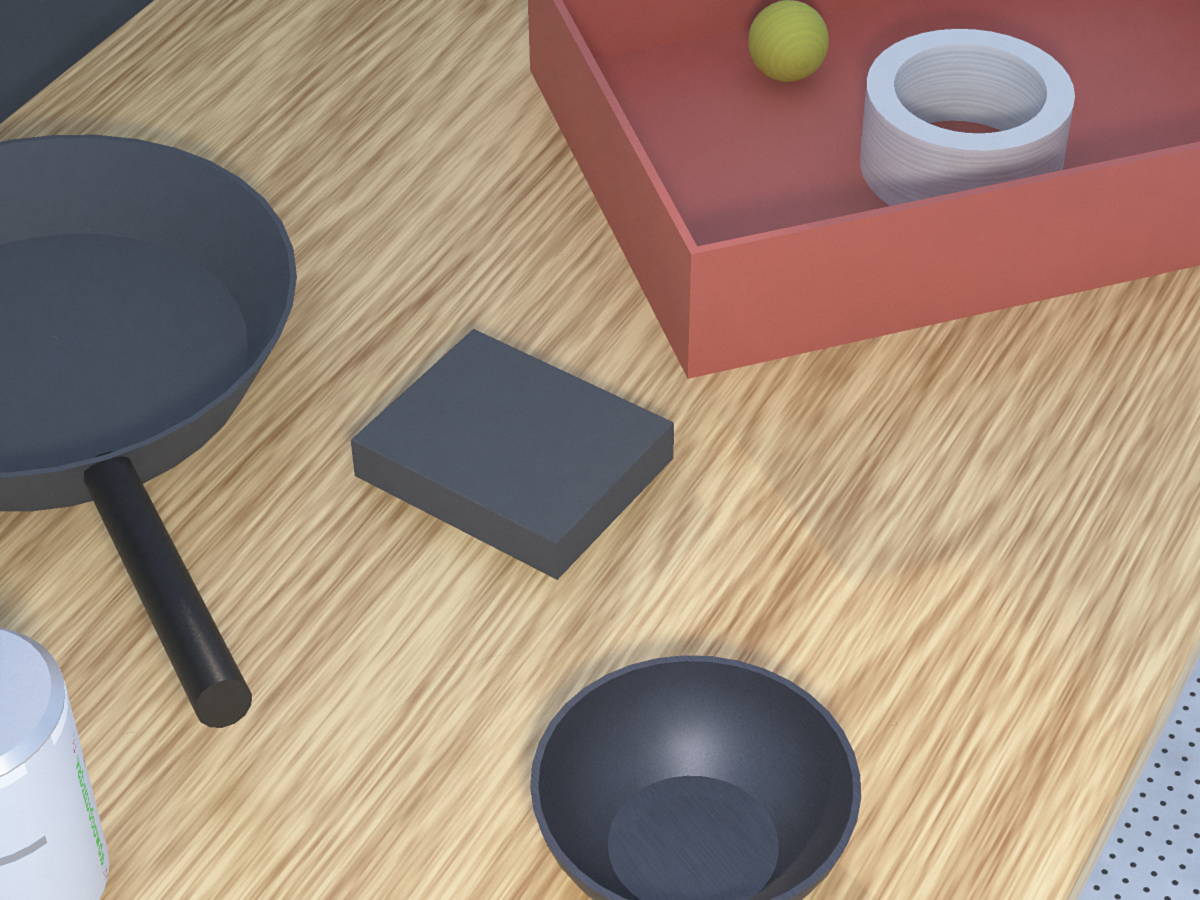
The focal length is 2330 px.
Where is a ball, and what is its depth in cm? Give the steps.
Location: (788, 41)
Opposite edges: (748, 41), (828, 41)
Size in the image = 828 - 748 = 80 px
Real size: about 4.2 cm
Distance = focal length * real size / size in the image = 2330 * 4.2 / 80 = 122.3 cm
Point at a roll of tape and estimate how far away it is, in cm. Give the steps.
Location: (968, 93)
Opposite edges: (862, 128), (1072, 85)
Size in the image = sqrt((1072 - 862)^2 + (128 - 85)^2) = 214 px
Real size: about 10.7 cm
Distance = focal length * real size / size in the image = 2330 * 10.7 / 214 = 116.5 cm
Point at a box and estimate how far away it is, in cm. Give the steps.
Location: (514, 452)
Opposite edges: (403, 392), (626, 507)
Size in the image = sqrt((626 - 403)^2 + (507 - 392)^2) = 251 px
Real size: about 11.5 cm
Distance = focal length * real size / size in the image = 2330 * 11.5 / 251 = 106.8 cm
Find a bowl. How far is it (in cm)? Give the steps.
Location: (695, 784)
Opposite edges: (531, 777), (860, 777)
Size in the image = 860 - 531 = 329 px
Real size: about 12.2 cm
Distance = focal length * real size / size in the image = 2330 * 12.2 / 329 = 86.4 cm
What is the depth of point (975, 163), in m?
1.13
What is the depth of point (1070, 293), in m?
1.13
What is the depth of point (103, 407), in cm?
106.7
